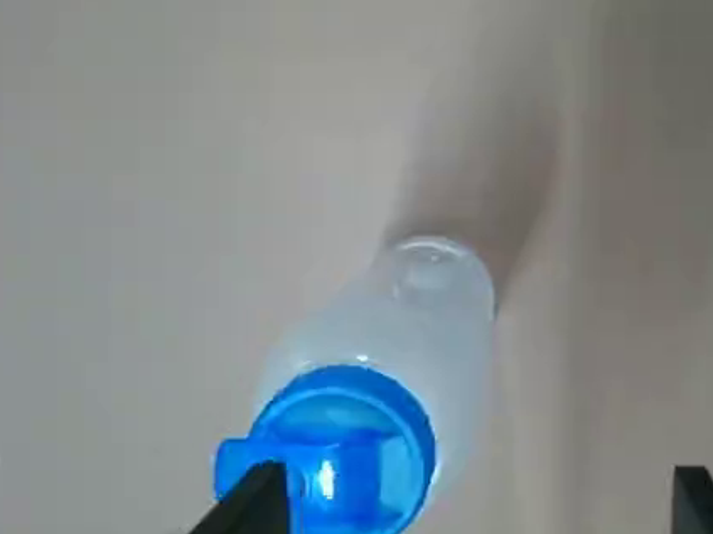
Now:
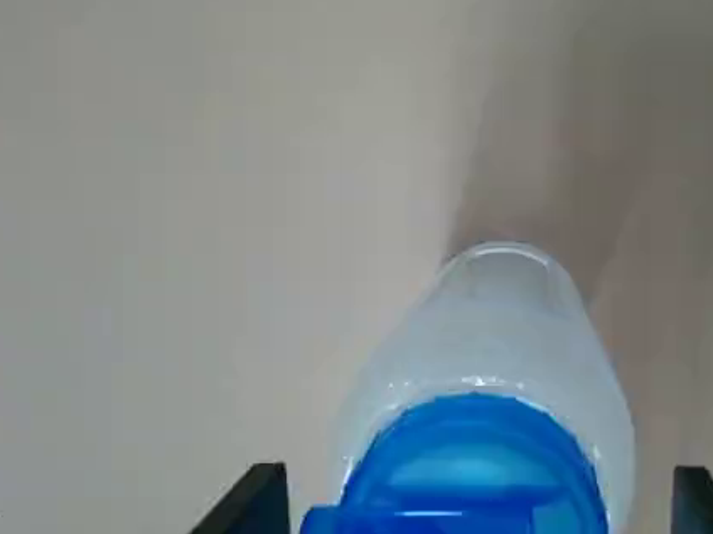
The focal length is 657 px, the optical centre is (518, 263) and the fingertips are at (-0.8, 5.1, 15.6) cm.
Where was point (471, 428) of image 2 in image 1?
[342, 388]
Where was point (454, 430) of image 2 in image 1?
[331, 389]
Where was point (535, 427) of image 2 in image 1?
[385, 388]
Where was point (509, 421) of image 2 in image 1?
[367, 384]
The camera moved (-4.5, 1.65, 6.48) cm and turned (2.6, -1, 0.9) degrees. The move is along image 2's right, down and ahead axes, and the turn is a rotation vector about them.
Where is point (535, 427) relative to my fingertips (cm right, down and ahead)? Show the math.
Match in image 1: (385, 388)
Lens distortion: small
Without the rotation = (385, 388) rotated by (-2.6, 1, -0.9) degrees = (398, 421)
Parallax in x = 398 - 535 = -137 px
Pixels from centre = 398 - 518 = -120 px
Depth = (focal length · move right - pixels from centre · move ahead) / parallax = (657 · (-4.5) - (-120) · 6.48) / (-137) = (-2956.5 - (-777.6)) / (-137) = -2178.9 / (-137) = 15.9 cm
Right of the camera = (x - centre x) · depth / focal length = (535 - 518) · 15.9 / 657 = 0.4 cm
Down from the camera = (y - centre y) · depth / focal length = (427 - 263) · 15.9 / 657 = 4.0 cm
From the fingertips = (right, down, depth) - fingertips = (0.4, 4.0, 15.9) - (-0.8, 5.1, 15.6) = (1.2, -1.1, 0.3) cm
Between the fingers? maybe
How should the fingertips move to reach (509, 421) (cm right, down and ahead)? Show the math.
Match in image 1: (367, 384)
Lens distortion: small
Without the rotation = (367, 384) rotated by (-2.6, 1, -0.9) degrees = (380, 417)
Parallax in x = 380 - 509 = -129 px
Pixels from centre = 380 - 518 = -138 px
Depth = (focal length · move right - pixels from centre · move ahead) / parallax = (657 · (-4.5) - (-138) · 6.48) / (-129) = (-2956.5 - (-894.24)) / (-129) = -2062.26 / (-129) = 16.0 cm
Right of the camera = (x - centre x) · depth / focal length = (509 - 518) · 16.0 / 657 = -0.2 cm
Down from the camera = (y - centre y) · depth / focal length = (421 - 263) · 16.0 / 657 = 3.8 cm
From the fingertips = (right, down, depth) - fingertips = (-0.2, 3.8, 16.0) - (-0.8, 5.1, 15.6) = (0.6, -1.3, 0.4) cm
Between the fingers? maybe
